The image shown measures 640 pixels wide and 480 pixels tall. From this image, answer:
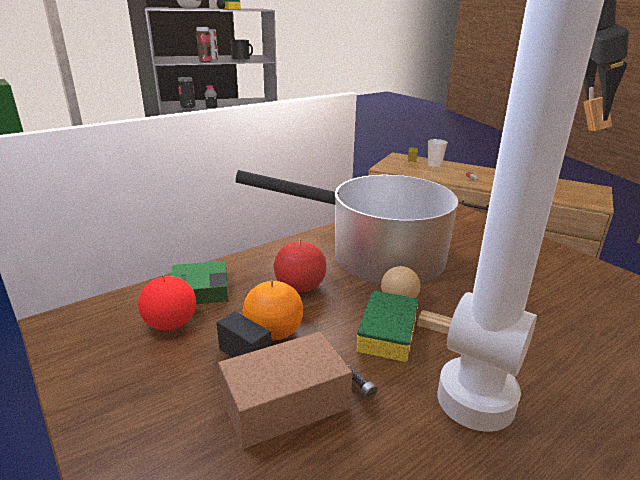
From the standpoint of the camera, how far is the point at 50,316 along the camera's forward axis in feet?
2.144

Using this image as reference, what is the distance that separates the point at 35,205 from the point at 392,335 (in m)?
0.715

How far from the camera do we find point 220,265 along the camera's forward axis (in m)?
0.730

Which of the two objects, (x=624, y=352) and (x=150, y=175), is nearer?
(x=624, y=352)

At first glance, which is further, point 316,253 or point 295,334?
point 316,253

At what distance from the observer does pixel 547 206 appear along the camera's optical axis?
15.20 inches

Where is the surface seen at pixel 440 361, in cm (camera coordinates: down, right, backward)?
(15.2, 15.1, -58.4)

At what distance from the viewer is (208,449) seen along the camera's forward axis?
1.526 ft

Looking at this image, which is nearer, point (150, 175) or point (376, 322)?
point (376, 322)

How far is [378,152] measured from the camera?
3.981 meters

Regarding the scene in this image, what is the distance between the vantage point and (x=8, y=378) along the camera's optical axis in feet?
5.182

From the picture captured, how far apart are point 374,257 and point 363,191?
17.9 centimetres

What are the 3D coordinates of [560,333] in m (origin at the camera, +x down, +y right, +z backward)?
(0.128, 0.328, -0.636)

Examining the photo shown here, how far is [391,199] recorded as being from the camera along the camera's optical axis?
876 millimetres

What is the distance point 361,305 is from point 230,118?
1.889 ft

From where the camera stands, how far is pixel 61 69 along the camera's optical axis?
10.864 ft

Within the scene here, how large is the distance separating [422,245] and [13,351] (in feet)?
5.450
